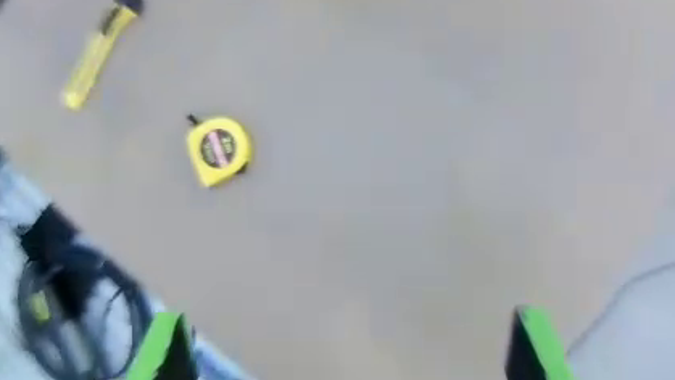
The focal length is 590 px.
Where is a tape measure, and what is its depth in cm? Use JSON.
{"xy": [218, 140], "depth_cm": 56.4}
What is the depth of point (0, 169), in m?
0.791
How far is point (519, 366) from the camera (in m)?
0.124
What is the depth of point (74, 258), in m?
0.744
